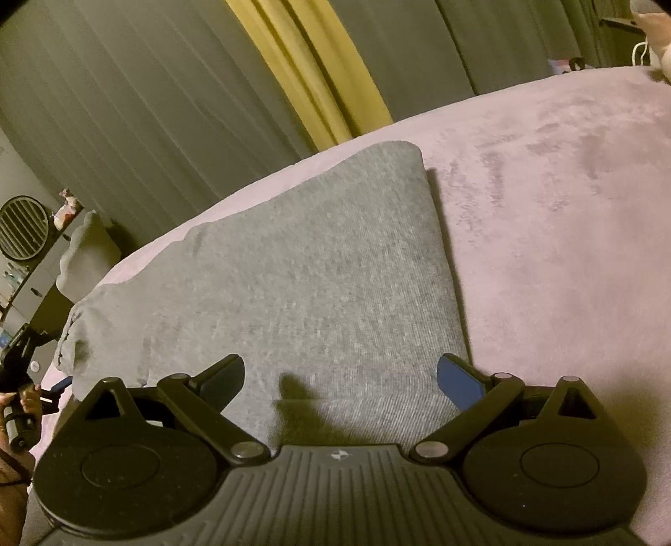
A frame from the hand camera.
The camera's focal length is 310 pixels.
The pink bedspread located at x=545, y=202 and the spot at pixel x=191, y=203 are 145.6 cm apart.
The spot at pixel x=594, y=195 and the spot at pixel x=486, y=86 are 94.5 cm apart.
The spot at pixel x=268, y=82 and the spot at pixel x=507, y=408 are 116.8 cm apart.
